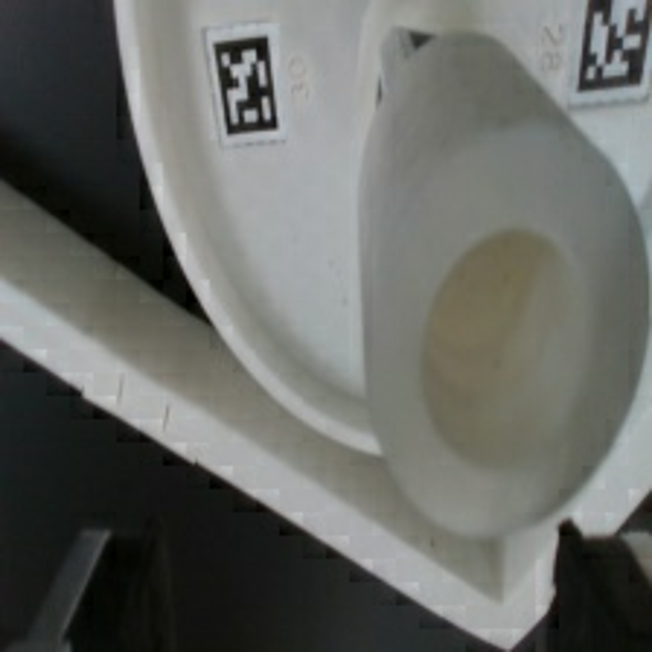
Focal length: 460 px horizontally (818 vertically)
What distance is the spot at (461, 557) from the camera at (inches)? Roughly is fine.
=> It's about 9 inches away.
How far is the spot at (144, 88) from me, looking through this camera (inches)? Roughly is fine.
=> It's roughly 7 inches from the lens.
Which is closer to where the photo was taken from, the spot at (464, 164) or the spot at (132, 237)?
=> The spot at (464, 164) is nearer.
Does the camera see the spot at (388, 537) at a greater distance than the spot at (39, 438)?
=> nope
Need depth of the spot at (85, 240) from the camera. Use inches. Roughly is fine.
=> That's 8 inches.
